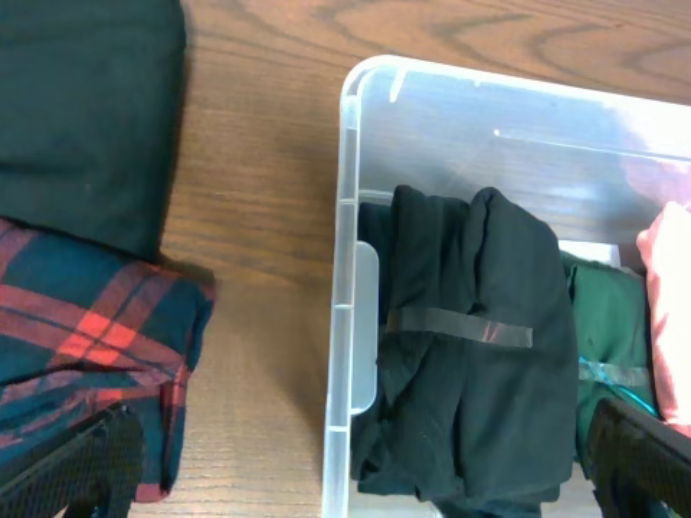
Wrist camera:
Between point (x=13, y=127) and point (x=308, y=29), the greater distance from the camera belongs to point (x=308, y=29).
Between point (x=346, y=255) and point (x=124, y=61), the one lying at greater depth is point (x=124, y=61).
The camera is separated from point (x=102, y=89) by thirty-one centimetres.
